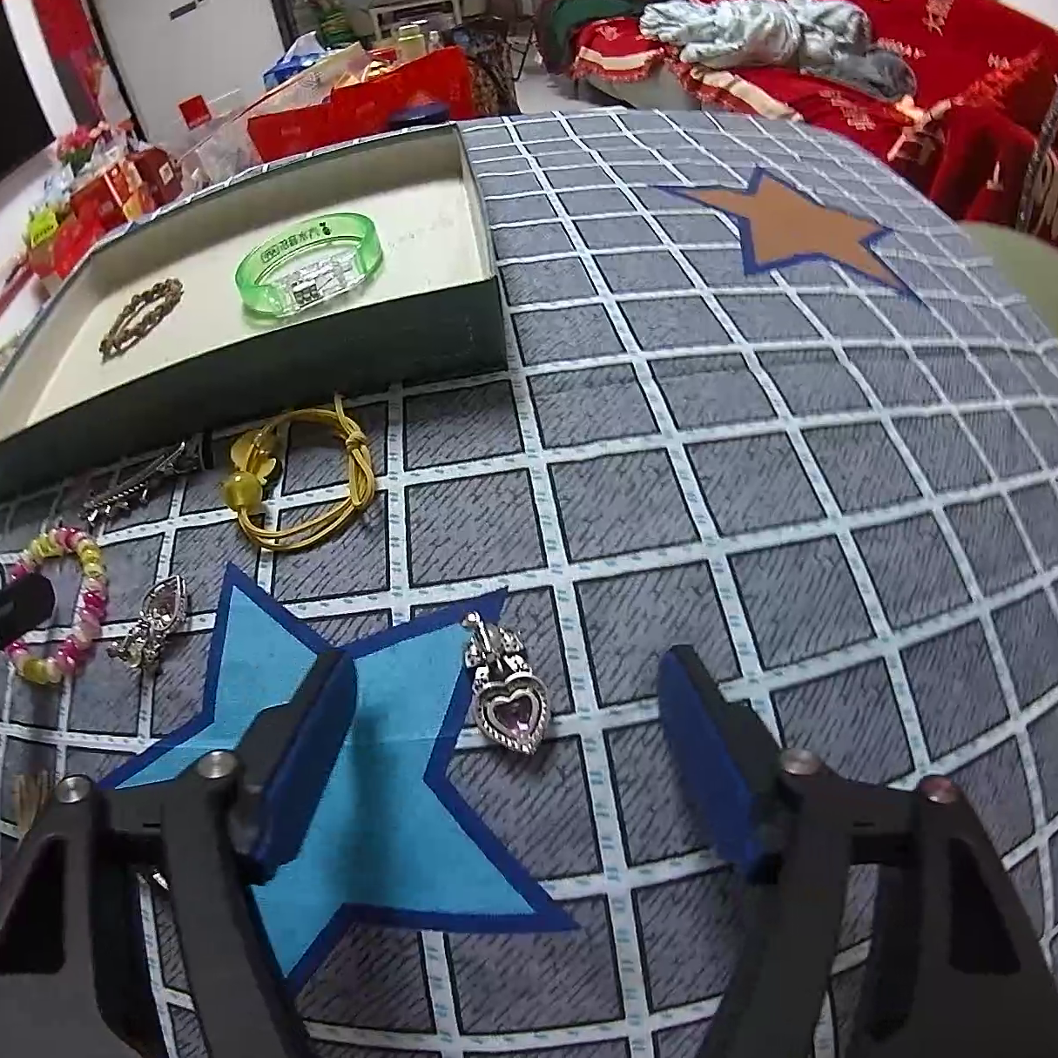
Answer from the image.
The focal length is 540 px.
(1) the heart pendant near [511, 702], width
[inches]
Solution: I'd put it at 0.6in.
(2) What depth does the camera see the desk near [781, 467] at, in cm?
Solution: It's roughly 15.1cm from the lens.
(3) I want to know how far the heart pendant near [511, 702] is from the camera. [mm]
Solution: Roughly 121mm.
